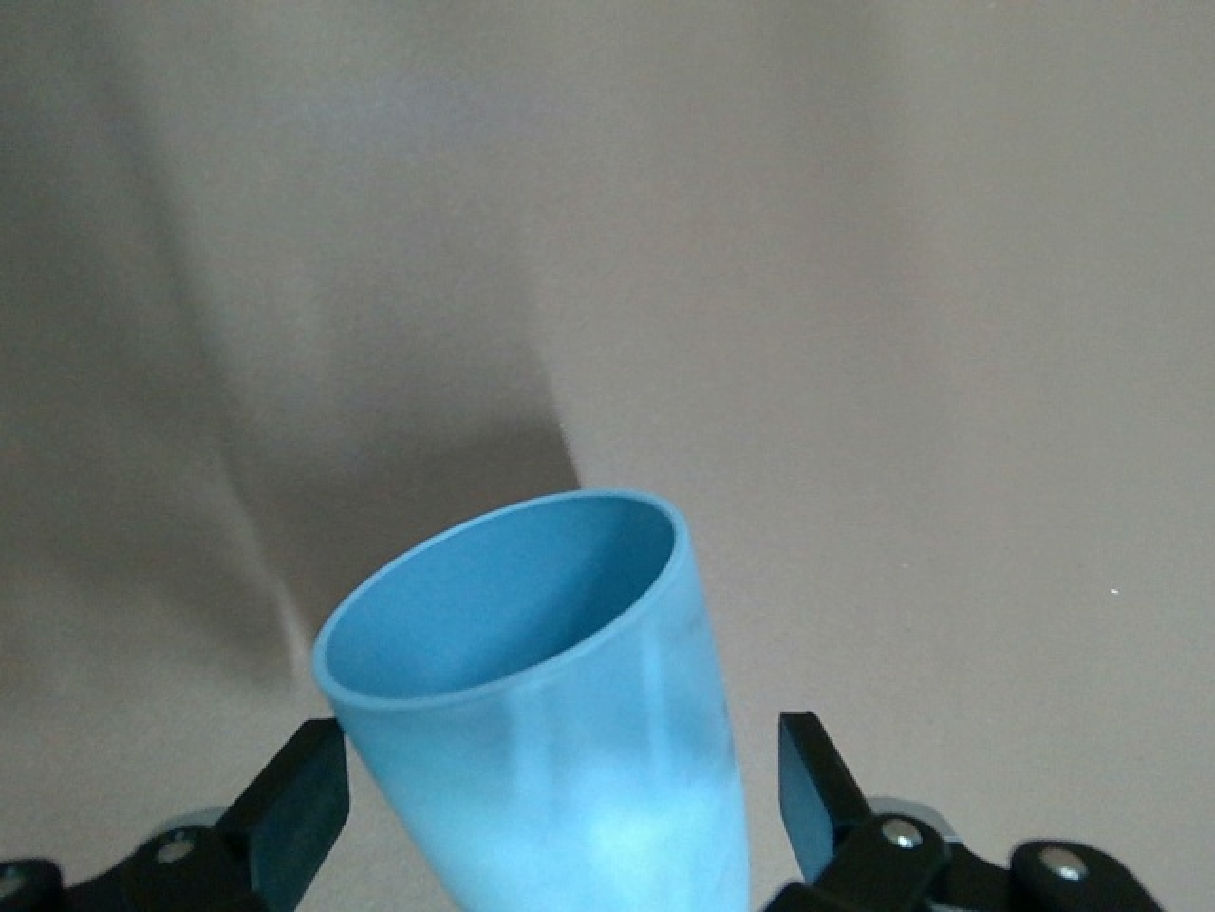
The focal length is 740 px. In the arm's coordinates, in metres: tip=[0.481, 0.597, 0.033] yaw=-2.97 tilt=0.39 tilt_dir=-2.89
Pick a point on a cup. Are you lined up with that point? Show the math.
Cup: at (570, 762)
Going straight down, the gripper lands at: (563, 726)
Error right in the image ~ -0.011 m
Error up in the image ~ 0.012 m (measured in the arm's xy plane; from this camera angle, the point appears below the landing spot)
Image right, in the arm's axes = (cos(yaw), sin(yaw)) = (cos(-2.97), sin(-2.97)) = (-0.985, -0.171)
Image up, in the arm's axes = (-sin(yaw), cos(yaw)) = (0.171, -0.985)
Move = error right * image right + error up * image up = -0.011 * (-0.985, -0.171) + 0.012 * (0.171, -0.985) = (0.013, -0.010) m
Target = tip + move = (0.481, 0.597) + (0.013, -0.010) = (0.494, 0.587) m
Distance to move = sqrt(0.013**2 + (-0.010)**2) = 0.016 m
Lined up (within 0.02 m)? 0.016 < 0.02, so yes
